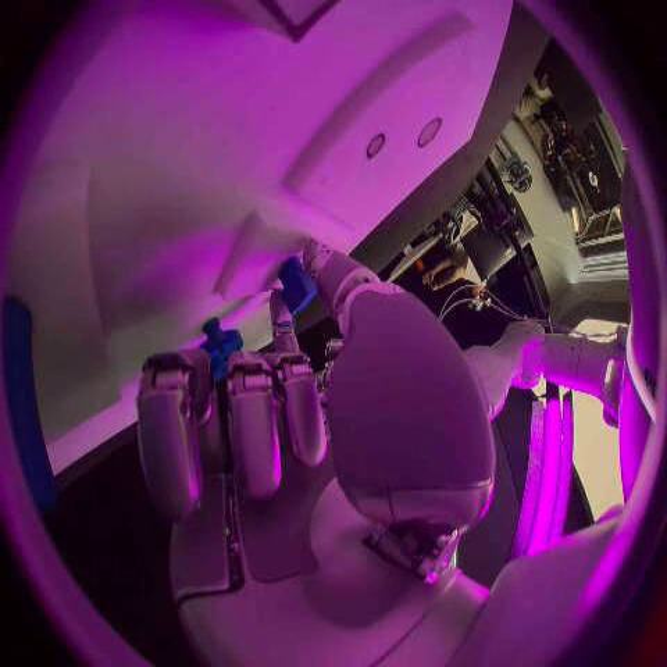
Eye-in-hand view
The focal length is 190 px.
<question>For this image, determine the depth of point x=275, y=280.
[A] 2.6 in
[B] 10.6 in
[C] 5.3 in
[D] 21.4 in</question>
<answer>C</answer>
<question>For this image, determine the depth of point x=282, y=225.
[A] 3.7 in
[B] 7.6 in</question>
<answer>A</answer>
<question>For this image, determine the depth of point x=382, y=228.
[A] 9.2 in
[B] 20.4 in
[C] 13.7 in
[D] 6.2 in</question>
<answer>A</answer>
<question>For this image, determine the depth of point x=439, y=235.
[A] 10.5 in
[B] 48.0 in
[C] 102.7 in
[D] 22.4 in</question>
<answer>B</answer>
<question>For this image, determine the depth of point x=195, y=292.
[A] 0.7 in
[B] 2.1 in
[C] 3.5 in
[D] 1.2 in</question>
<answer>C</answer>
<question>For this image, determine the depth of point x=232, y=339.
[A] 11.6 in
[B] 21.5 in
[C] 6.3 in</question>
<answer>C</answer>
